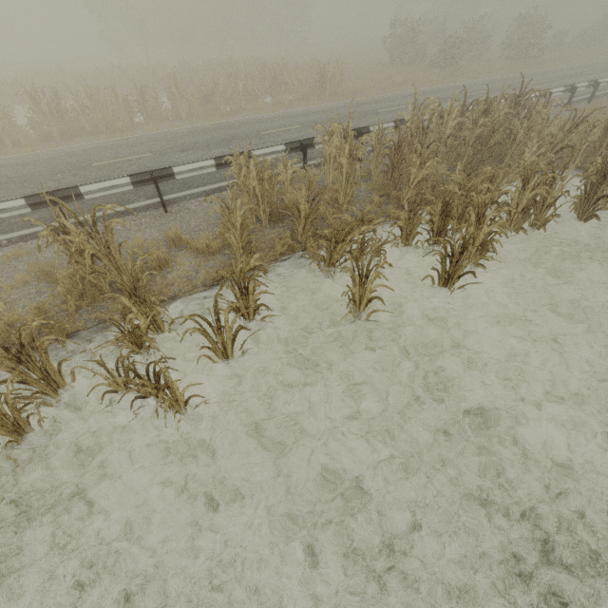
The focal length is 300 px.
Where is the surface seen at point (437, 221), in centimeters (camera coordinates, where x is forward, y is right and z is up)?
(614, 269, 166)

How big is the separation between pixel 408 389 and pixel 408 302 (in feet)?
6.51

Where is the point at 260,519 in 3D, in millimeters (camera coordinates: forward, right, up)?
(3453, -491, -2444)

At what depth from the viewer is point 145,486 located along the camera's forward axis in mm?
3738

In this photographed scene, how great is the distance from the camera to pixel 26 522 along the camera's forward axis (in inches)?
138

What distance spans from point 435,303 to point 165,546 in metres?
5.33

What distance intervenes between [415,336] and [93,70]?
33632 millimetres

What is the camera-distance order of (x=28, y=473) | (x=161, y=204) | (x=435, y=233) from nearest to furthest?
1. (x=28, y=473)
2. (x=435, y=233)
3. (x=161, y=204)

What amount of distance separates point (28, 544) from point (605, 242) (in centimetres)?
1106

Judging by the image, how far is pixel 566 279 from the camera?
6074 millimetres

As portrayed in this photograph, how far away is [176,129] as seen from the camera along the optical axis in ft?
42.8

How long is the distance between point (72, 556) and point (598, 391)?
698cm

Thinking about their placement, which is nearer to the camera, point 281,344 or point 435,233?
point 281,344

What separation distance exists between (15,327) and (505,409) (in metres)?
7.50

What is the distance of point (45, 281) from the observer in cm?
559

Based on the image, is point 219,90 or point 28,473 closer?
point 28,473

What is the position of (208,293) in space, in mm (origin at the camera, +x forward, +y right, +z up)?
(5668, -1780, 204)

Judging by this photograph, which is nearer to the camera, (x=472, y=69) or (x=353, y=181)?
(x=353, y=181)

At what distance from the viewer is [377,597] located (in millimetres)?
2953

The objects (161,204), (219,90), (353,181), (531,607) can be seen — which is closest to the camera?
(531,607)

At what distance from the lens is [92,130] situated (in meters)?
13.8

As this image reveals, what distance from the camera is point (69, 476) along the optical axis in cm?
386

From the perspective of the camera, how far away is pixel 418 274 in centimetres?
667
